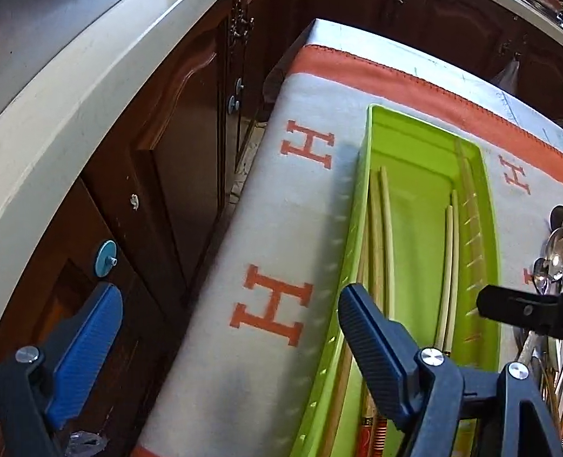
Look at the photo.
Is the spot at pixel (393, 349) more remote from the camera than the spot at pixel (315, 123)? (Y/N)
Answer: N
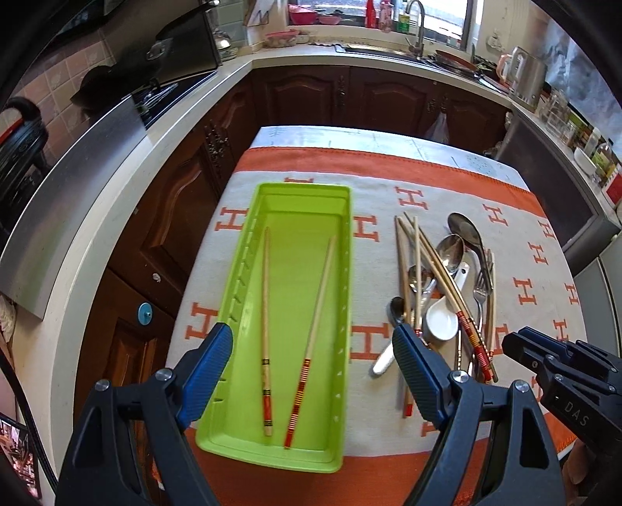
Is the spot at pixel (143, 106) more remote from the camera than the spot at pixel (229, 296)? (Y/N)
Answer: Y
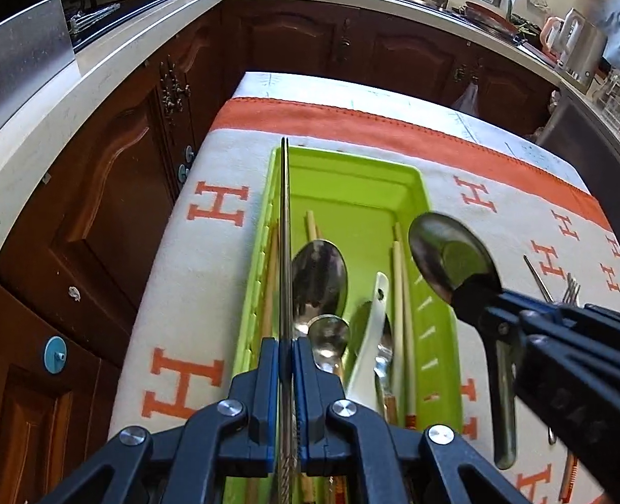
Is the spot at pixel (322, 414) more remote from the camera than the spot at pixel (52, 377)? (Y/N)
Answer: N
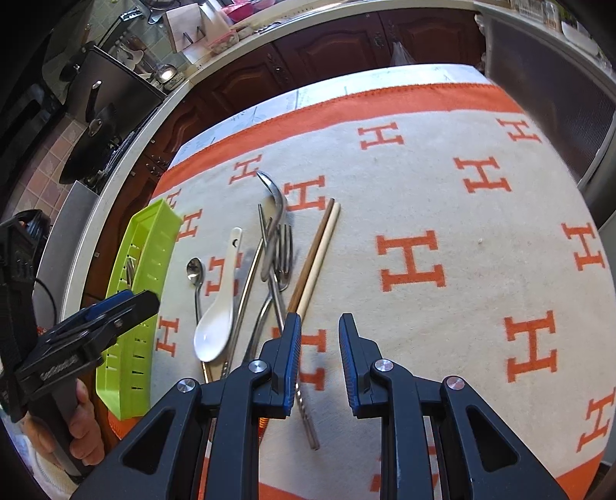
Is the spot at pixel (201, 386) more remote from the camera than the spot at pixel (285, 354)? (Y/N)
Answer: N
